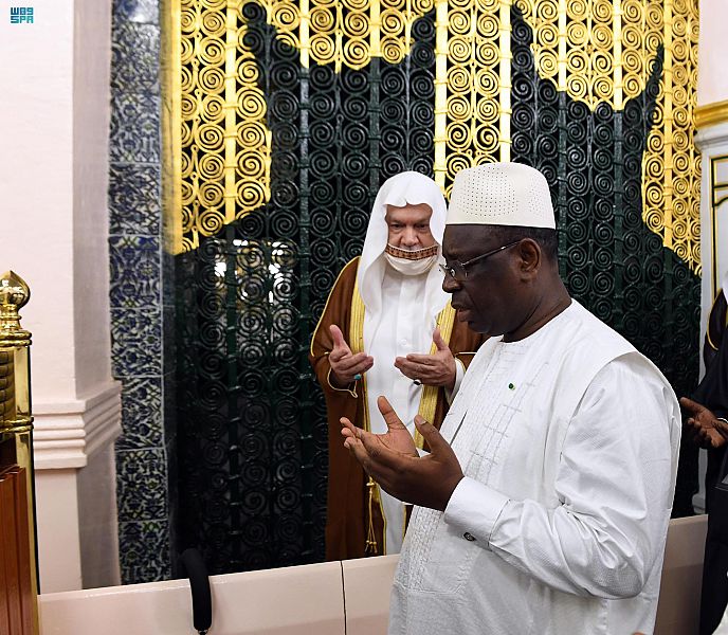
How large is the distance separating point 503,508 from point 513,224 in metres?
0.47

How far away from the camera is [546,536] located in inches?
40.3

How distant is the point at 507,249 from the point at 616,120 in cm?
285

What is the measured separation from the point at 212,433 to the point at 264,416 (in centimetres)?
25

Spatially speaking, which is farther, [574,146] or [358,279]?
[574,146]

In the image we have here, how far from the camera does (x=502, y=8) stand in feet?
11.3

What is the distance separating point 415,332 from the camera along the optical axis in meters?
2.67

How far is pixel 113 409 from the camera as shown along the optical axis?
8.49 feet

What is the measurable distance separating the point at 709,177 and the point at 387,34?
1.87 metres

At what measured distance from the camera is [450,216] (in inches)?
50.1

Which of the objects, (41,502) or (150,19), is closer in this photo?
(41,502)

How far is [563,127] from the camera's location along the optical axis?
356 cm

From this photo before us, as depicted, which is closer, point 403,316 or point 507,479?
point 507,479

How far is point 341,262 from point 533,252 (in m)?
2.19

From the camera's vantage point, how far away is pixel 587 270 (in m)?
3.65

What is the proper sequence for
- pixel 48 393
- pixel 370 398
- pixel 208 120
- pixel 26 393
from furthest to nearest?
pixel 208 120
pixel 370 398
pixel 48 393
pixel 26 393

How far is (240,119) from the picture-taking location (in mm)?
3246

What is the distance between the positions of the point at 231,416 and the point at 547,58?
93.7 inches

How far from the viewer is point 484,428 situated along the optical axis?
1.23 metres

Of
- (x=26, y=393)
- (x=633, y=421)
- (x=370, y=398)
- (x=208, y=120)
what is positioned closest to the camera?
(x=633, y=421)

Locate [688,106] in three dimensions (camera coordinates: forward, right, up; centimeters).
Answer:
(377, 176, 114)

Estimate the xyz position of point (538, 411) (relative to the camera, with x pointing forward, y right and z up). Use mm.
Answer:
(1151, 287, -155)

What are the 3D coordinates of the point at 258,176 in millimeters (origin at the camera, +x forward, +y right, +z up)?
(3254, -491, 659)
